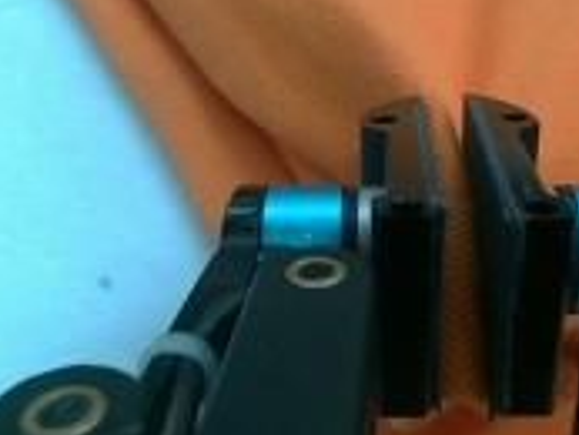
Farther one, the point at 339,239 or the point at 493,71? Answer in a sentence.
The point at 493,71 is the more distant one.
I need to know which of the point at 105,175 and the point at 406,266 is farther from the camera. Answer in a sentence.
I think the point at 105,175.
Can you tell how far the point at 118,306 is from the camera? Tell me briefly.
Approximately 5.3 in.
Camera distance of the point at 165,222? Tell me briefly.
Close to 5.6 in.
Depth of the point at 420,219 from the viewer? Tell me briefly.
Depth: 3.2 in.
I'd like to know the distance between the point at 493,71 and the point at 420,219. Tell me briefly.
About 3.0 in, straight-line.
how far between the point at 339,239 and the point at 118,306
Tell me briefly.
roughly 2.4 in
